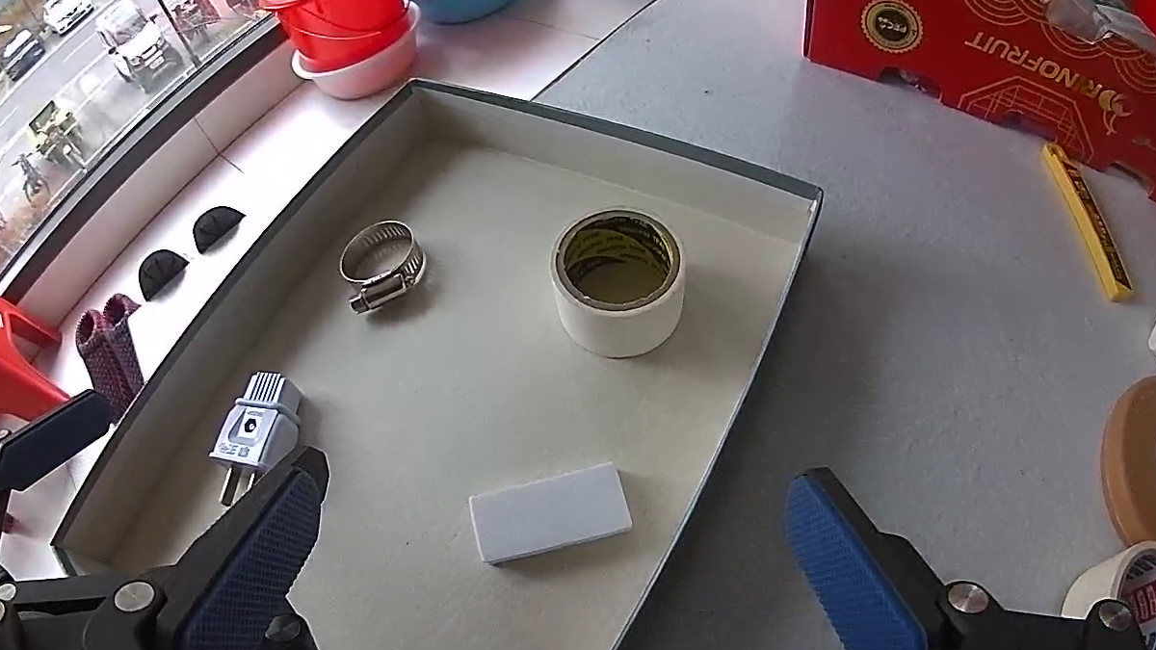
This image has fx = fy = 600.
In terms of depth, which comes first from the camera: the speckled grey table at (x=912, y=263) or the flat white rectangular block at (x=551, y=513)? flat white rectangular block
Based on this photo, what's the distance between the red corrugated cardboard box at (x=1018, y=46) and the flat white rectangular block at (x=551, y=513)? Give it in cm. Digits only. 30.9
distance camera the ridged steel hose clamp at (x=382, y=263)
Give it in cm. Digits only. 25.2
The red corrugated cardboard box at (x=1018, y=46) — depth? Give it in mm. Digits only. 211
